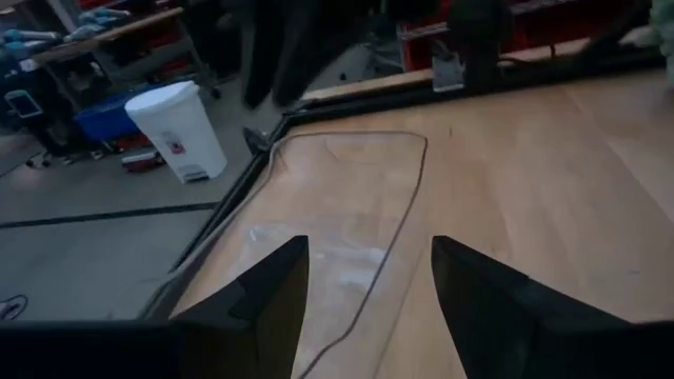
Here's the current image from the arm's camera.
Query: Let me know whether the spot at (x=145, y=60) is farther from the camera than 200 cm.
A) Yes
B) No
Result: A) Yes
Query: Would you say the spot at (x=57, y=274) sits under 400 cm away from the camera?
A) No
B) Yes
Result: B) Yes
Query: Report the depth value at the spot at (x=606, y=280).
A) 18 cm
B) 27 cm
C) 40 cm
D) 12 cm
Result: B) 27 cm
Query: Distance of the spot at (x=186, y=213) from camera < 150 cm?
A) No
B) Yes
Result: A) No
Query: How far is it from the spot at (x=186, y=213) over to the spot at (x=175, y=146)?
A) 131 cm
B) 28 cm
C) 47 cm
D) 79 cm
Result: C) 47 cm
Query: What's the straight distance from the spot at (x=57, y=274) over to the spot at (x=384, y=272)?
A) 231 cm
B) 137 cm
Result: A) 231 cm
